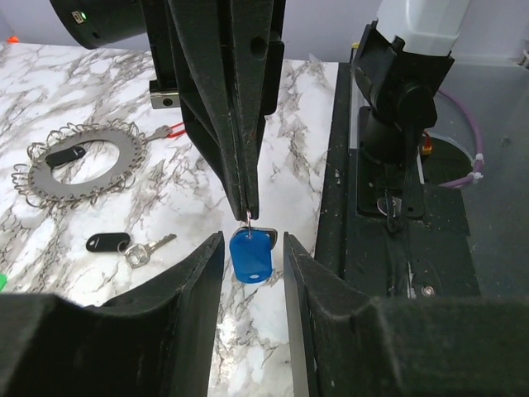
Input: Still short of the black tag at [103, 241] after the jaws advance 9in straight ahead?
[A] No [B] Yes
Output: A
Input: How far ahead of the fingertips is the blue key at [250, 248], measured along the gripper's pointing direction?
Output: 1.0cm
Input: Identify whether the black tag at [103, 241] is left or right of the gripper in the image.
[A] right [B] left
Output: B
